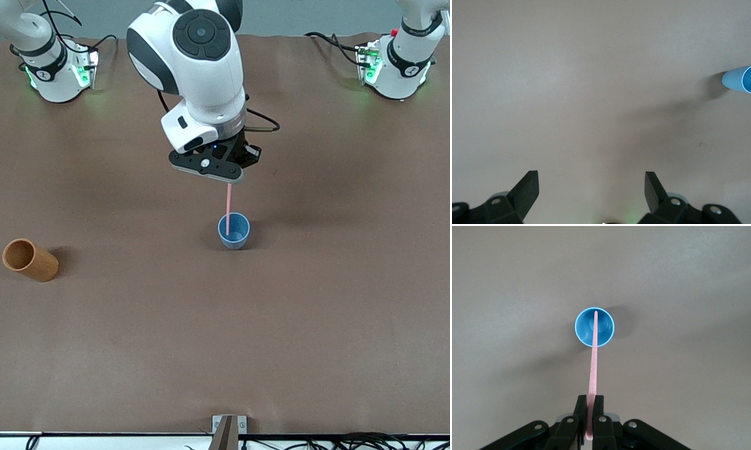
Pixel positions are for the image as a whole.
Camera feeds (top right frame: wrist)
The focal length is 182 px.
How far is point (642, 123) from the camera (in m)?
0.618
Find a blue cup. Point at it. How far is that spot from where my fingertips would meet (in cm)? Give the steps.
Where the fingertips would meet: pixel (591, 182), depth: about 16.4 cm
Blue cup: pixel (738, 79), depth: about 49.8 cm
Ahead = object depth - fingertip depth = 49.8 - 16.4 = 33.4 cm
Right of the fingertips: about 38.7 cm
Down from the fingertips: about -15.8 cm
Straight-line distance = sqrt(ahead^2 + right^2 + down^2) = sqrt(33.4^2 + 38.7^2 + (-15.8)^2) = 53.5 cm
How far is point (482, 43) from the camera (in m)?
0.566
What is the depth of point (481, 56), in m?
0.573
